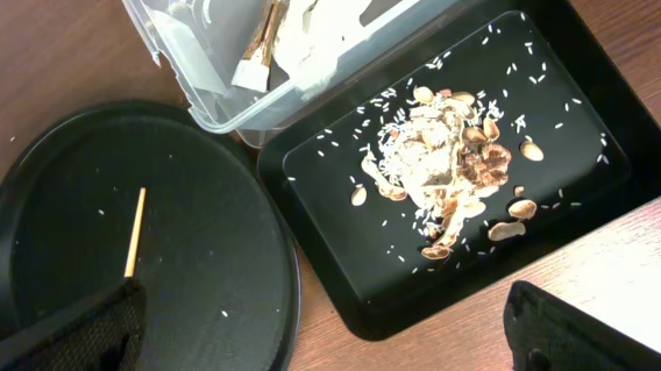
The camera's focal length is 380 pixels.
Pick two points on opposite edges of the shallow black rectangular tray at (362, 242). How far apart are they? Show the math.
Real size ≈ 27.6 cm
Edges: (303, 248), (614, 68)
Apparent size = √((614 - 303)² + (248 - 68)²) = 359 px
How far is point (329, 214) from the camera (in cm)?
34.7
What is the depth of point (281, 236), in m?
0.36
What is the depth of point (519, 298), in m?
0.09
